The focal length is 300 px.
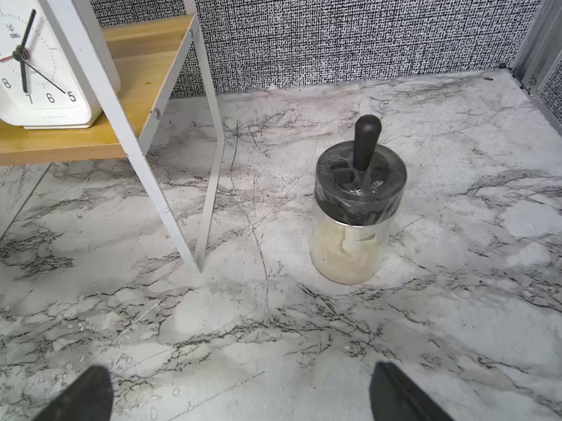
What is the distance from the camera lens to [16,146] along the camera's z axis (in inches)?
7.63

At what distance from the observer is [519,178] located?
364mm

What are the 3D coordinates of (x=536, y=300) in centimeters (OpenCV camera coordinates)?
(21.1, 7.1, 28.3)

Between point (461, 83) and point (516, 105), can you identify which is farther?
point (461, 83)

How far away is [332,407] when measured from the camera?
0.777 feet

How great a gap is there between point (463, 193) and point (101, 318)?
402mm

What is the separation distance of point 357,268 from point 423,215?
117 mm

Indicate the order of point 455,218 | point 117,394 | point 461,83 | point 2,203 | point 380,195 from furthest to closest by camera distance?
point 461,83
point 2,203
point 455,218
point 117,394
point 380,195

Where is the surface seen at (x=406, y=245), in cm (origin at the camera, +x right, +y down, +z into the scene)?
(12.2, 3.2, 31.9)

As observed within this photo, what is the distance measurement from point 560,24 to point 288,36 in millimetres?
358

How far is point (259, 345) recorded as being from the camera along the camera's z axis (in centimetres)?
26.5

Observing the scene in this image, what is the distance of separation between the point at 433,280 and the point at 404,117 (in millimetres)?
234

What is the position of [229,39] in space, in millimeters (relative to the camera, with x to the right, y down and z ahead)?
(-89, -268, 499)

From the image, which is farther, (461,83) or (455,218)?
(461,83)

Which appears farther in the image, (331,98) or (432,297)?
(331,98)

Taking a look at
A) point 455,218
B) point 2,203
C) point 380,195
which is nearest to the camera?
point 380,195

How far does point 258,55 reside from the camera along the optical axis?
51.7cm

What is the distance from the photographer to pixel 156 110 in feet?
0.689

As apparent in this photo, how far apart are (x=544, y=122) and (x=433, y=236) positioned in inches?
8.96

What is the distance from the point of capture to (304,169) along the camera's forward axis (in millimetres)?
395

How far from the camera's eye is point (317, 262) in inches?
11.67

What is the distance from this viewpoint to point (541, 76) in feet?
1.595

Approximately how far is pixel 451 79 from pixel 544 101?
0.125 metres
